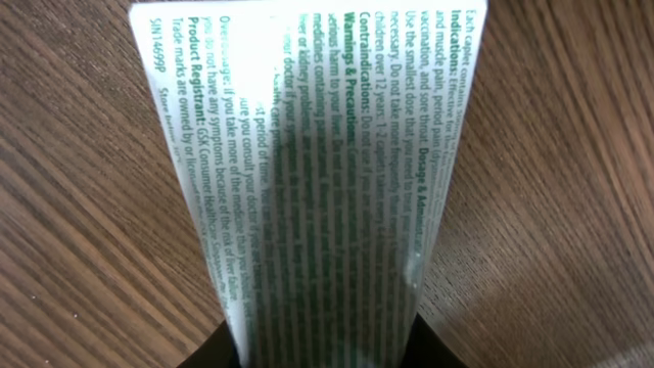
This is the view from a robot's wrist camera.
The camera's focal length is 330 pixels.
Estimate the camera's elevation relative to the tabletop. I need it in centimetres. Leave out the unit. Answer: 8.8
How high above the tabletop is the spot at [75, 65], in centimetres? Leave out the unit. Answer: 0.0
